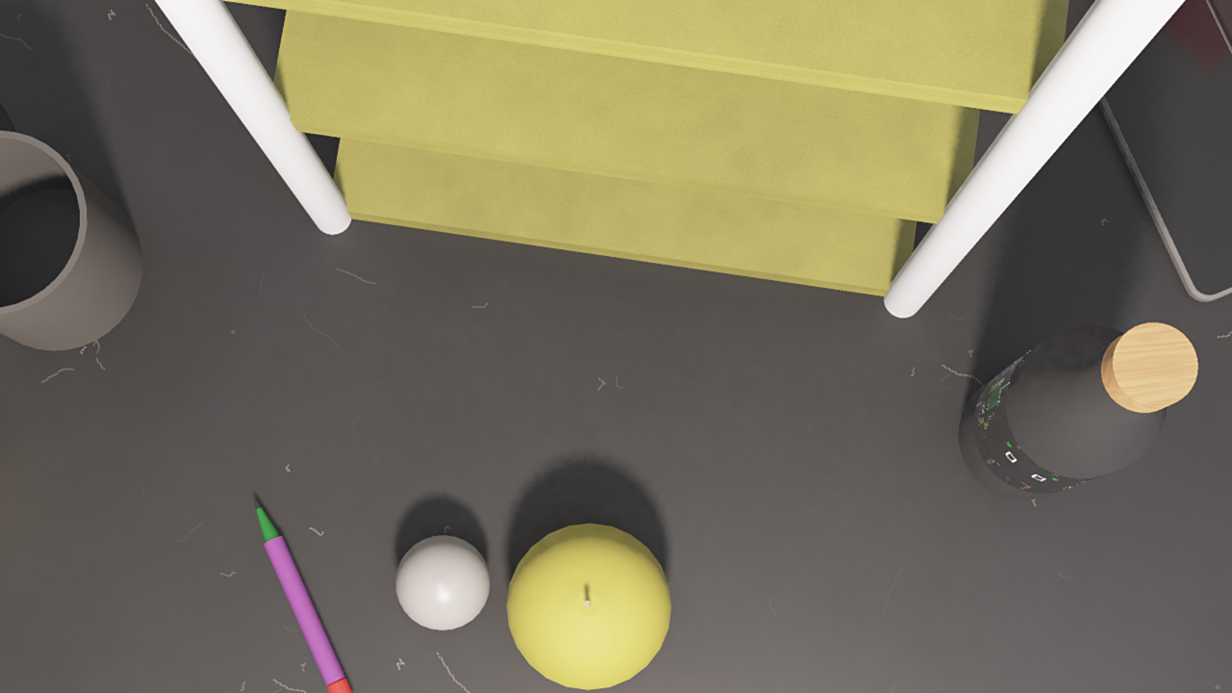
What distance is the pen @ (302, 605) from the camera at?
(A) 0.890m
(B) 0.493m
A
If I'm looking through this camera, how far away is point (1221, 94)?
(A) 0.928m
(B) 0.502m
A
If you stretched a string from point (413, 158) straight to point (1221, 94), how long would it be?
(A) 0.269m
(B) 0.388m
B
